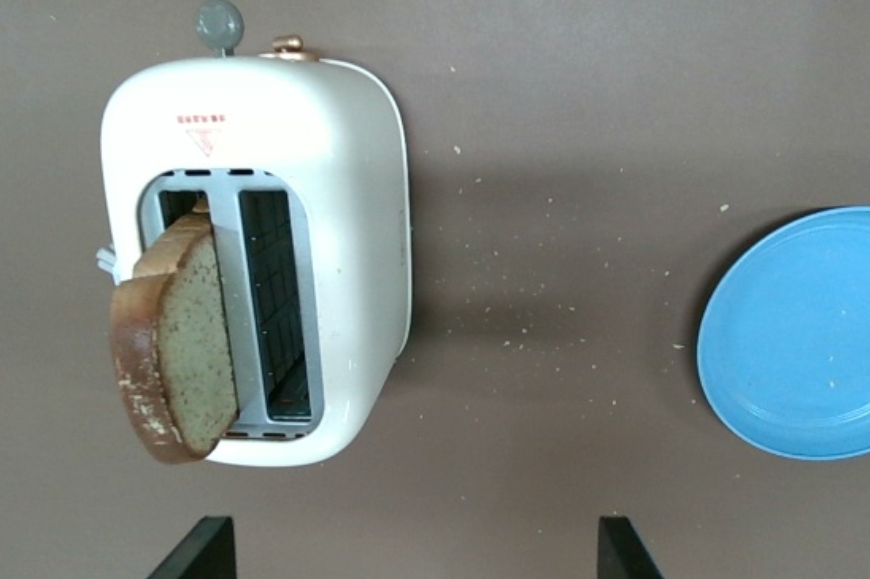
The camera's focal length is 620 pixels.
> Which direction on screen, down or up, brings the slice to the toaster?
up
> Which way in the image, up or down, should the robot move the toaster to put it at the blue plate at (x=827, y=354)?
down
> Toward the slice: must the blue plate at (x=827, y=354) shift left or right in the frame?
left
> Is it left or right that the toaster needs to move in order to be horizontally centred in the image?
right
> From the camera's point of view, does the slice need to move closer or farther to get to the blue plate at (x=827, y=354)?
farther
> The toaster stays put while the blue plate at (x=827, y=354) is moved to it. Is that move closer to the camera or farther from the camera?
closer
